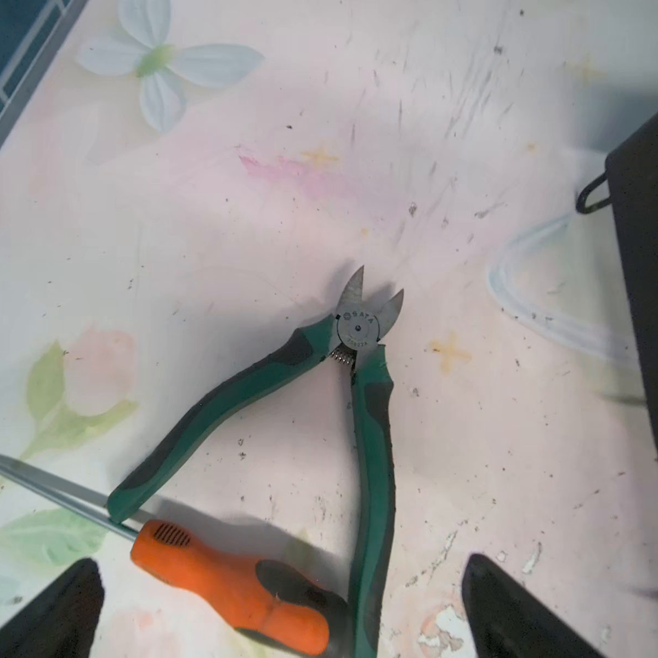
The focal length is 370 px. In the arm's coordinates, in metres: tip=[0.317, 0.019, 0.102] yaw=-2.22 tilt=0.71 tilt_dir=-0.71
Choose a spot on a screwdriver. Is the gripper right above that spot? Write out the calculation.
Screwdriver: at (260, 595)
Where the gripper would land: (263, 515)
Error right in the image ≈ -0.002 m
Error up in the image ≈ -0.025 m
Image right, in the arm's axes = (cos(yaw), sin(yaw)) = (cos(-2.22), sin(-2.22)) = (-0.605, -0.797)
Image up, in the arm's axes = (-sin(yaw), cos(yaw)) = (0.797, -0.605)
Move = error right * image right + error up * image up = -0.002 * (-0.605, -0.797) + (-0.025) * (0.797, -0.605) = (-0.019, 0.017) m
Target = tip + move = (0.317, 0.019) + (-0.019, 0.017) = (0.298, 0.036) m
Length of the move = sqrt((-0.019)^2 + 0.017^2) = 0.025 m
Lined up (within 0.02 m)? 0.025 >= 0.02, so no
